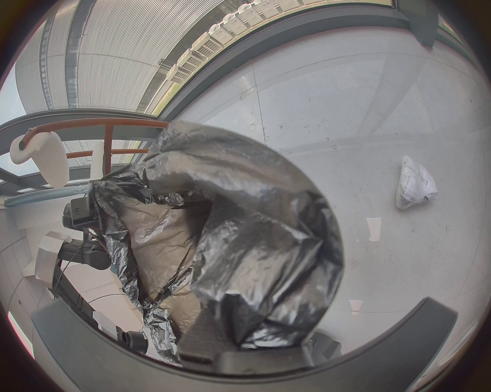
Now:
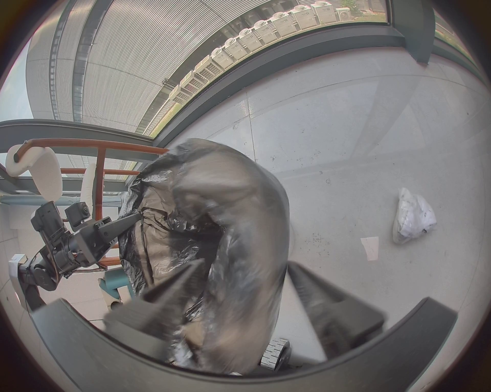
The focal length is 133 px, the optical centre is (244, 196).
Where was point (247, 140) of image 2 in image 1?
[254, 110]
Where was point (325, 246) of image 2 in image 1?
[332, 210]
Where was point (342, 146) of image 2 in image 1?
[347, 115]
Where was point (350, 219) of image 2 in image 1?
[356, 184]
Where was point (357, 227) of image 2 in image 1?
[362, 191]
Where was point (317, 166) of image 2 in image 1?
[324, 133]
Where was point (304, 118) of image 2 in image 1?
[311, 88]
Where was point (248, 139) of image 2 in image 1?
[256, 109]
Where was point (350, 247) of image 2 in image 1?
[356, 211]
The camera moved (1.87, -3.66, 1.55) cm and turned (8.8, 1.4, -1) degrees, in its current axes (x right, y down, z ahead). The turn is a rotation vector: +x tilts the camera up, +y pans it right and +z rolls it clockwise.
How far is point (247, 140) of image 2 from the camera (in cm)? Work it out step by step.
Same point in image 1: (254, 110)
Lens distortion: too large to triangulate
Depth ~ 41.0 cm
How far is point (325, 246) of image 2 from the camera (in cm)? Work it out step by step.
Same point in image 1: (332, 210)
Lens distortion: too large to triangulate
Depth ~ 28.3 cm
